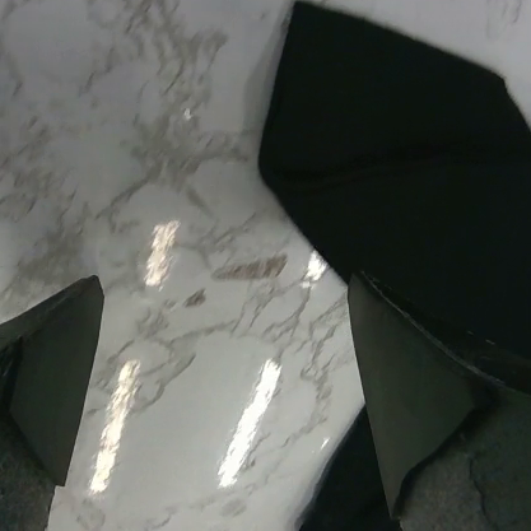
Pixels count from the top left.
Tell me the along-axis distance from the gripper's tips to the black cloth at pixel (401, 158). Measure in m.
0.039 m

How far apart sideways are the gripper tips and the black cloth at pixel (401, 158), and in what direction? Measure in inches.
Right: 2.3 in

